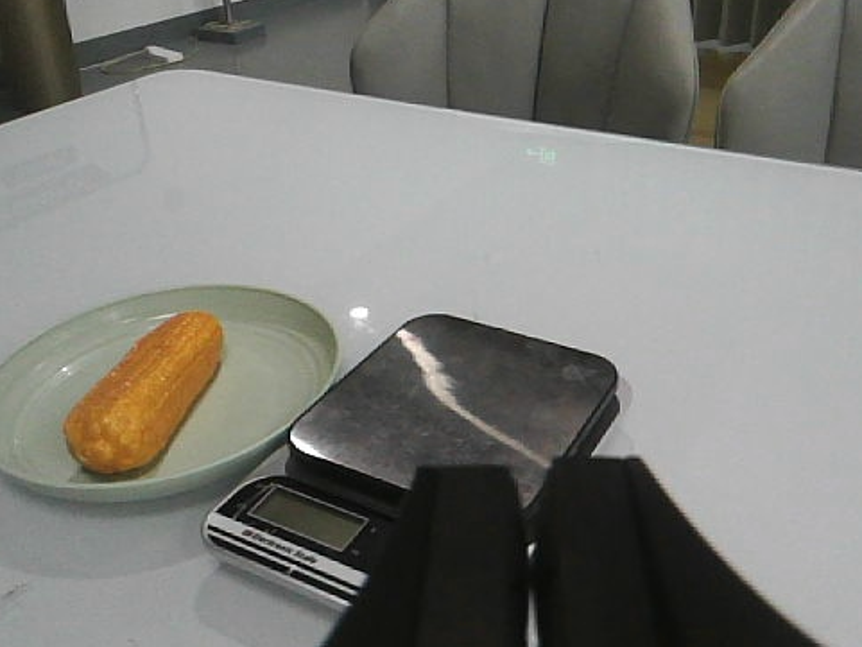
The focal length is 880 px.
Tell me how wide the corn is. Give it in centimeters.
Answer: 4.9cm.
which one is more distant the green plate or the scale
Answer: The green plate.
